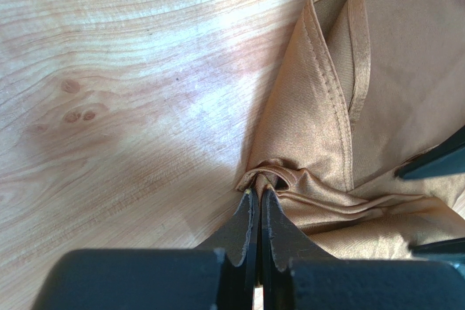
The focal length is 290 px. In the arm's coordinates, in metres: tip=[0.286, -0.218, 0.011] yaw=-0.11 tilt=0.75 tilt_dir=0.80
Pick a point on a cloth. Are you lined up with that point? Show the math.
Cloth: pixel (383, 82)
Going straight down, the gripper lands at: (254, 192)
Gap right in the picture: about 0.095 m
Gap up in the picture: about 0.056 m
Picture right, in the arm's axes = (cos(yaw), sin(yaw)) = (cos(-0.11), sin(-0.11)) = (0.994, -0.110)
Picture up, in the arm's axes = (-sin(yaw), cos(yaw)) = (0.110, 0.994)
Move = gap right * picture right + gap up * picture up = 0.095 * (0.994, -0.110) + 0.056 * (0.110, 0.994) = (0.101, 0.045) m
New position = tip + move = (0.286, -0.218) + (0.101, 0.045) = (0.387, -0.173) m
Distance to move = sqrt(0.101^2 + 0.045^2) = 0.111 m
Lined up (within 0.02 m)? 0.111 >= 0.02, so no
